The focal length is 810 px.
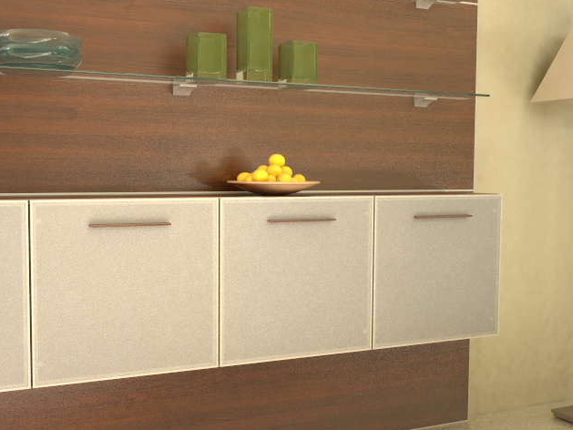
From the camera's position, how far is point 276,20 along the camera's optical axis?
122 inches

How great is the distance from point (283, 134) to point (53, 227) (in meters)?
1.08

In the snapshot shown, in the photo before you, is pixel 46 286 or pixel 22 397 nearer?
pixel 46 286

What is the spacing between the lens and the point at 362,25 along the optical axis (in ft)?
10.8

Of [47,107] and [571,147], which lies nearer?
[47,107]

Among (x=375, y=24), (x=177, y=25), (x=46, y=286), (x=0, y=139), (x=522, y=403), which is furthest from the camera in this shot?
(x=522, y=403)

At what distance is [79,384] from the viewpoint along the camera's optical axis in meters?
2.81

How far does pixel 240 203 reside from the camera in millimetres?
2690

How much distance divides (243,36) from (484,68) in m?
1.32

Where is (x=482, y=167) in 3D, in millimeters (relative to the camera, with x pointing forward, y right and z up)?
(3691, 882, 215)

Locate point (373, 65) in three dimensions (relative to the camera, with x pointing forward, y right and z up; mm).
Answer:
(3332, 356, 612)

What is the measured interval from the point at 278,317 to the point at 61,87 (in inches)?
42.6

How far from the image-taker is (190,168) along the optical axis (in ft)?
9.73

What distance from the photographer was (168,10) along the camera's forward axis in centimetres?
289

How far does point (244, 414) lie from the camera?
3.13 metres

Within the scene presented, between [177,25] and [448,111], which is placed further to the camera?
[448,111]

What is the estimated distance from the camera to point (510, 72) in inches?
147

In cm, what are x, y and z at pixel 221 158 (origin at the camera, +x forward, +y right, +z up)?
(303, -24, 21)

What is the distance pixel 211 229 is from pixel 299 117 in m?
0.74

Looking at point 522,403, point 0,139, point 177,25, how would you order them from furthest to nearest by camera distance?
point 522,403 > point 177,25 > point 0,139

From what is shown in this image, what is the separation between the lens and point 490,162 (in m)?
3.71

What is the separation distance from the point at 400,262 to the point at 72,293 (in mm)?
1227

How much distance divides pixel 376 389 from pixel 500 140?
1.27m
